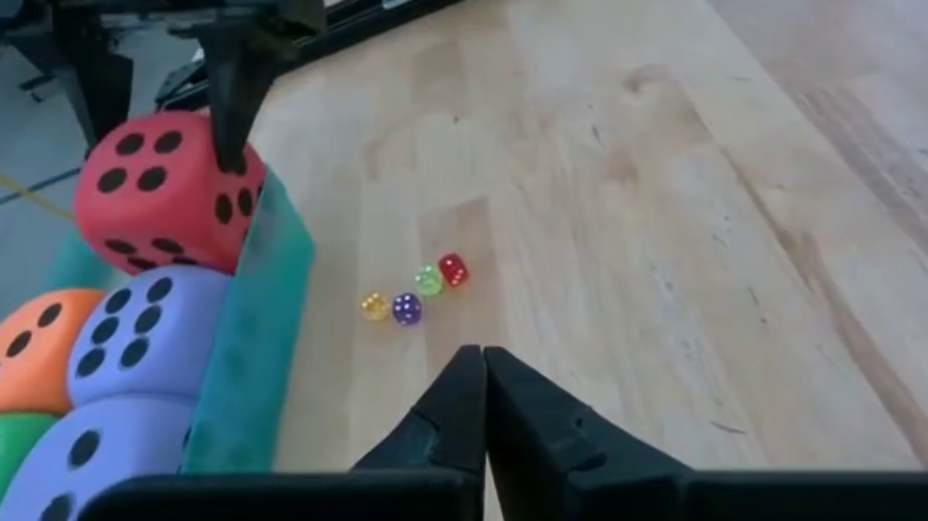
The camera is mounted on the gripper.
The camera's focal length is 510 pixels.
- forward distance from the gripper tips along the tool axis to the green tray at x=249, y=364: 140 millimeters
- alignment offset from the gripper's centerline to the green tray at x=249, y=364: left by 108 millimeters, then down by 81 millimeters
